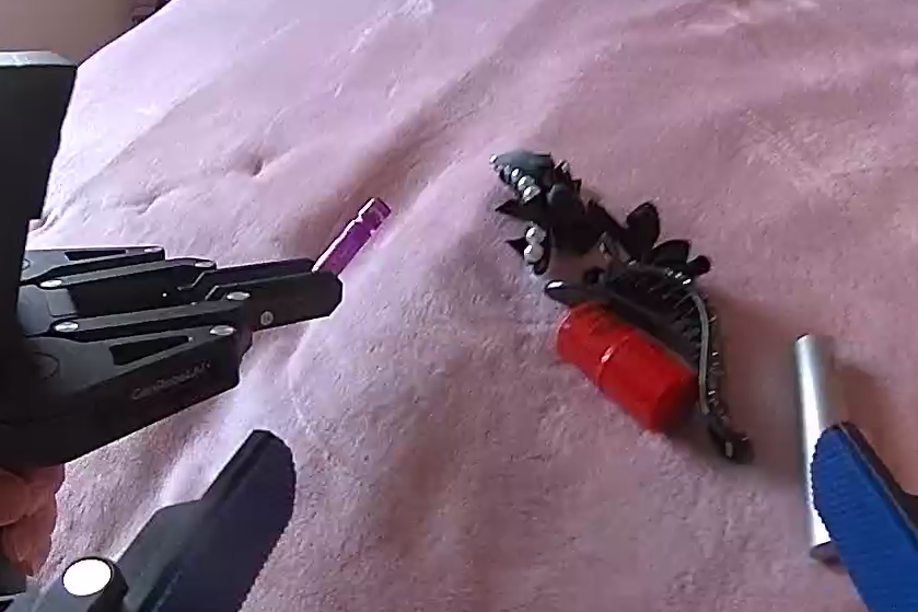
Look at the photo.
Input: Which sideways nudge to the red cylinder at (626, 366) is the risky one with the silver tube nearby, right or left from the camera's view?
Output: right
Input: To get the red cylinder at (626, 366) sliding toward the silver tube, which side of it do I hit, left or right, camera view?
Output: left
